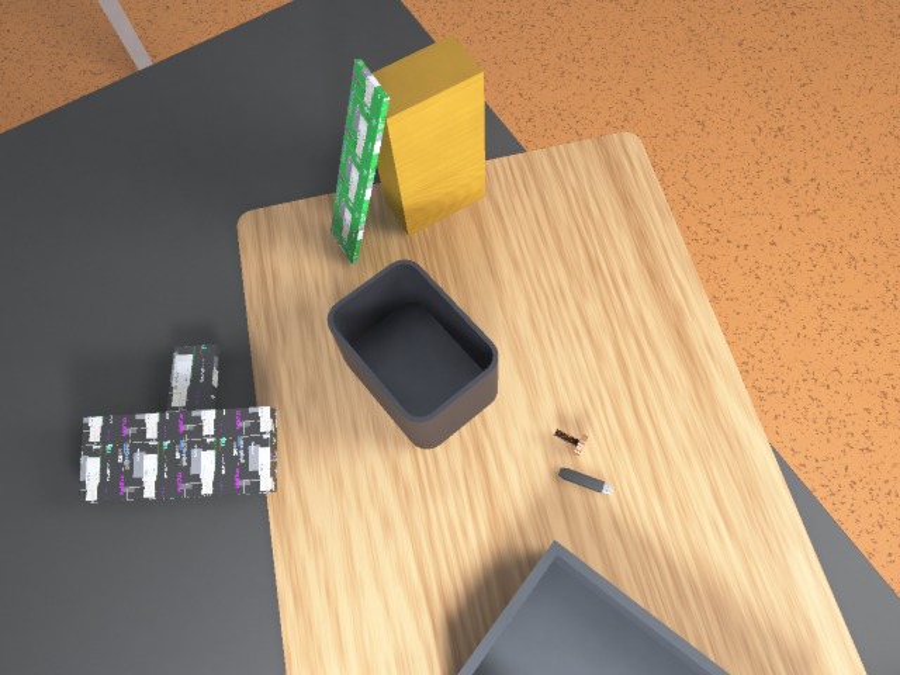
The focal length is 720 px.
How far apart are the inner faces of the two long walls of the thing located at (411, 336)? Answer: around 9.0 cm
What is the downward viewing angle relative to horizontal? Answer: around 65 degrees
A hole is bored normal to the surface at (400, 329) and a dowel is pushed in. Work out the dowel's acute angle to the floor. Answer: around 90 degrees
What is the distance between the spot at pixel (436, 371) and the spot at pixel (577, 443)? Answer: around 14.6 cm
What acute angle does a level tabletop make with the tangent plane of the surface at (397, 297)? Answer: around 90 degrees
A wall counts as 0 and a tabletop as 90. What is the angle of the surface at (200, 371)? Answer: around 90 degrees
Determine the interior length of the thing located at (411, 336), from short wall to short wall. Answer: around 12.9 cm
